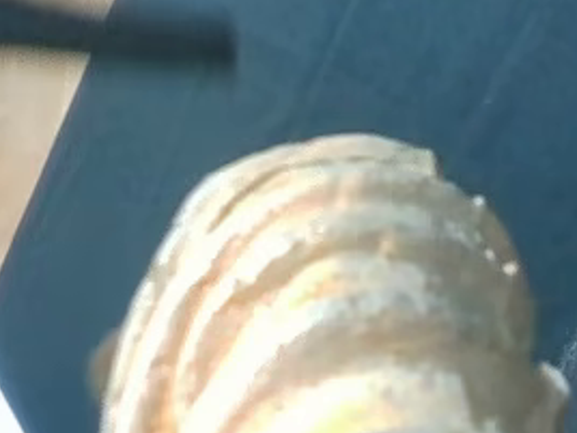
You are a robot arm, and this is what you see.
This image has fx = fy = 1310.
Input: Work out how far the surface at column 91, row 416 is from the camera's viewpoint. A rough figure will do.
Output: 24 inches.
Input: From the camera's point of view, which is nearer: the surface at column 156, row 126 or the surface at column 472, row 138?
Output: The surface at column 472, row 138.
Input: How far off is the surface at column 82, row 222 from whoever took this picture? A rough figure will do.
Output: 26 inches.
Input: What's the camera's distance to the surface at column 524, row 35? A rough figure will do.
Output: 17 inches.
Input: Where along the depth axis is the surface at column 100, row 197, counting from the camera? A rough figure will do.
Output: 26 inches.
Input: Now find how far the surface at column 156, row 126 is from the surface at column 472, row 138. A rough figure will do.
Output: 9 inches.
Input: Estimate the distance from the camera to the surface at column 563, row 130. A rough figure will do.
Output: 16 inches.
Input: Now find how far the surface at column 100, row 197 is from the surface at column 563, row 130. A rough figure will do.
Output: 12 inches.
